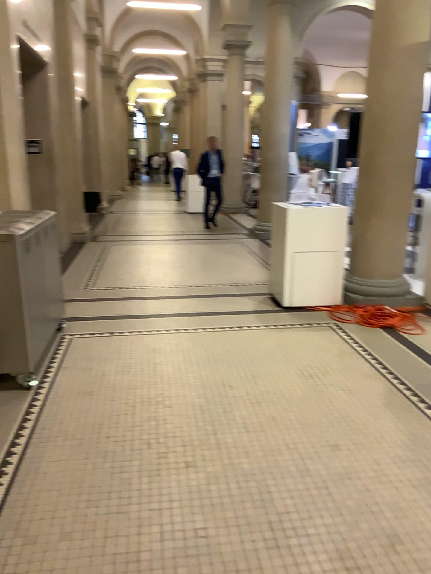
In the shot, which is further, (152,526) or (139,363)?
(139,363)

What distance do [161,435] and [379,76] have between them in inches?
145

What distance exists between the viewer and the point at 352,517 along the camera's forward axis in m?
1.98

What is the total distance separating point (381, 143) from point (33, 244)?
319 cm

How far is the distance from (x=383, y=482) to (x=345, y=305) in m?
2.71

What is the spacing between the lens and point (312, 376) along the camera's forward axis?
325cm

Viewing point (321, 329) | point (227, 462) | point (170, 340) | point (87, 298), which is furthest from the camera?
point (87, 298)

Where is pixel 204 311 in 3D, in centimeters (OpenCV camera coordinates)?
(-10, 30, 459)

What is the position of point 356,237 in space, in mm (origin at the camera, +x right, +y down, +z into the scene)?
(1415, -428, 4742)

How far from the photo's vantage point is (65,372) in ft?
10.8

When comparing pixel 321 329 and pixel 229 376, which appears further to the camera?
pixel 321 329

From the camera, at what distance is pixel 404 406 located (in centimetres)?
287

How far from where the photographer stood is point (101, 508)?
2016mm

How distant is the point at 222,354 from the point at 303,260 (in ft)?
4.87

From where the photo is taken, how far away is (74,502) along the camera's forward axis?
2053 millimetres

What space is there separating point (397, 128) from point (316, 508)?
355 centimetres

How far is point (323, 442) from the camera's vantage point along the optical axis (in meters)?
2.51

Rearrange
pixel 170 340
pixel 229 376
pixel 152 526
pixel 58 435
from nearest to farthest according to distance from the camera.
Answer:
pixel 152 526 < pixel 58 435 < pixel 229 376 < pixel 170 340

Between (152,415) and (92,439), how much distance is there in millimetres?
384

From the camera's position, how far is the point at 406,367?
3.39 m

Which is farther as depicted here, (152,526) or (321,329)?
(321,329)

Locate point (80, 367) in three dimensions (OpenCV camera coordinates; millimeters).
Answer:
(-941, 613, 3355)

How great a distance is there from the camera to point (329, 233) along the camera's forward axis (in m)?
4.60
